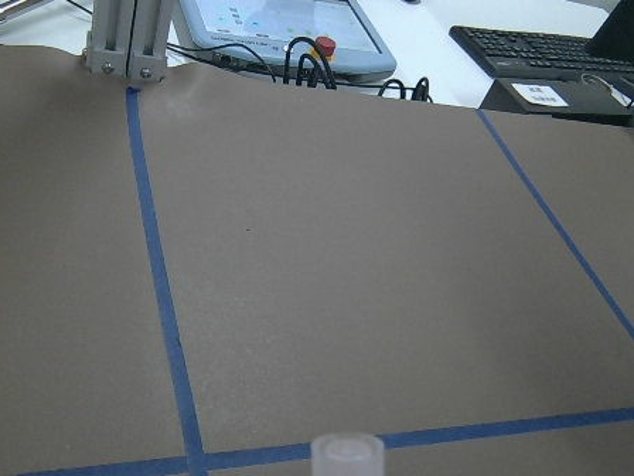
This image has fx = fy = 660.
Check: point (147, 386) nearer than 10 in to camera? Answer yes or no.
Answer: No.
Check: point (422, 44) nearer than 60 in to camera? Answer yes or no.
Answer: Yes.
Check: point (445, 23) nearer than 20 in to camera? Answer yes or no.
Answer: No.
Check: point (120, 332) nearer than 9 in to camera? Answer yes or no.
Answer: No.
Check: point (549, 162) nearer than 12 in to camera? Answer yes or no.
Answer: No.
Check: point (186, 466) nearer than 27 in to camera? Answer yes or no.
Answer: Yes.
